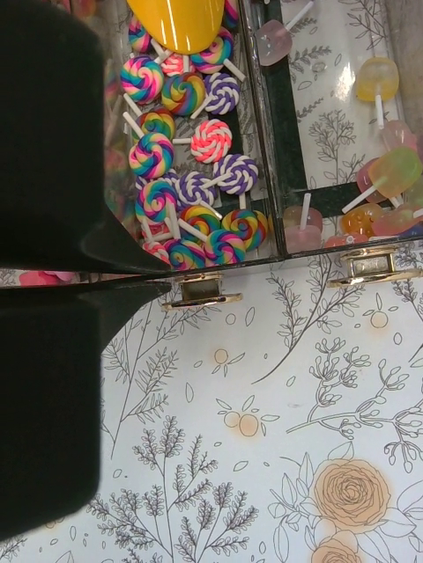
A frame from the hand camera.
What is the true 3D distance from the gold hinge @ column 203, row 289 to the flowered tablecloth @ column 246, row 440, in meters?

0.100 m

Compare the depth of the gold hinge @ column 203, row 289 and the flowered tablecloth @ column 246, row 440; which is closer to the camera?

the gold hinge

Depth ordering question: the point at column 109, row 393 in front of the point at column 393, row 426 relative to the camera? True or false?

false

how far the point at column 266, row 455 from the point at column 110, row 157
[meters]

0.190 m

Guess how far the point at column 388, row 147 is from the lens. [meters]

0.187 m

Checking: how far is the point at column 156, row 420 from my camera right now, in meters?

0.208 m

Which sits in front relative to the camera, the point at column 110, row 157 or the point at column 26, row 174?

the point at column 26, row 174

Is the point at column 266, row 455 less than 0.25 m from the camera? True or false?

true

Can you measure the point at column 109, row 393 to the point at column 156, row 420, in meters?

0.034 m

